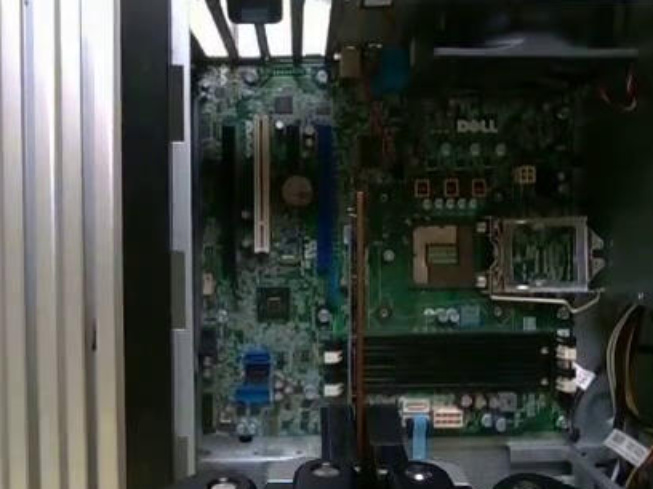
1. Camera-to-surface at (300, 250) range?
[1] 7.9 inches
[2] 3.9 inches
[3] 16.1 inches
3
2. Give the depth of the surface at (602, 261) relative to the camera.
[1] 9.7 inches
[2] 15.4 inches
2
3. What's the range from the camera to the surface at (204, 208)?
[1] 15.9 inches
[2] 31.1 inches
1
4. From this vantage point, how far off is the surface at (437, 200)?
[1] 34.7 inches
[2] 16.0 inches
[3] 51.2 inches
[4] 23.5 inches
2
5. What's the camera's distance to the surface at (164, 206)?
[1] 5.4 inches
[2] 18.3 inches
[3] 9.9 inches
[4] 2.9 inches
3
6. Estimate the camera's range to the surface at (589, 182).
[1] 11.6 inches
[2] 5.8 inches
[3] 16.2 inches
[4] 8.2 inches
3
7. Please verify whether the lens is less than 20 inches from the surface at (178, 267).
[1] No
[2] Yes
2
